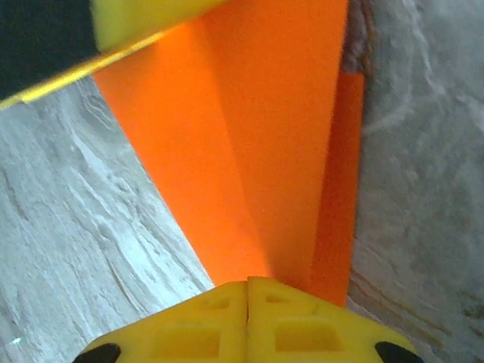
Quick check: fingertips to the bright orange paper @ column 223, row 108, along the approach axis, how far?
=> 2.4 centimetres.
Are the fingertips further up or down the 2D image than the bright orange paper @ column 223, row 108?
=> Down.
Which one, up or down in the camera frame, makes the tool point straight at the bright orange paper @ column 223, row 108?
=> Up.
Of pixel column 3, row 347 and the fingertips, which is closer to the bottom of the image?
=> Pixel column 3, row 347.
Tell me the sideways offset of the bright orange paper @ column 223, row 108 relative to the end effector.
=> Left 0.6 centimetres.
